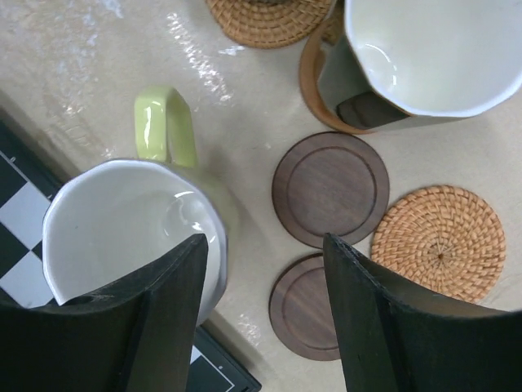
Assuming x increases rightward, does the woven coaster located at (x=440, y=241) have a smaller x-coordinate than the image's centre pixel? no
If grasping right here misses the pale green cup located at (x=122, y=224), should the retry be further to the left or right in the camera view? left
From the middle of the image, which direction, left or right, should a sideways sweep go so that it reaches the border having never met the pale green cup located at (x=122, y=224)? right
